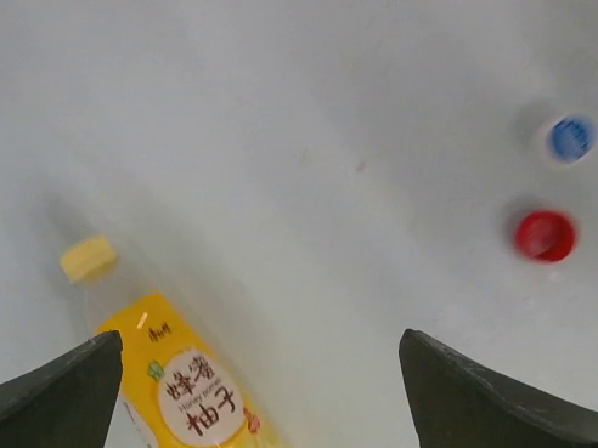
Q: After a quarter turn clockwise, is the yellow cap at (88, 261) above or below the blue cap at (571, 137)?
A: Above.
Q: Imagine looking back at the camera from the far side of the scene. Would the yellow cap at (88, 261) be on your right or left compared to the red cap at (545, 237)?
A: Right.
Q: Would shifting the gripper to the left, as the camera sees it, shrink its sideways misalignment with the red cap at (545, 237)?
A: No.
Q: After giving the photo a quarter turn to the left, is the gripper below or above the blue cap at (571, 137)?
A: Below.
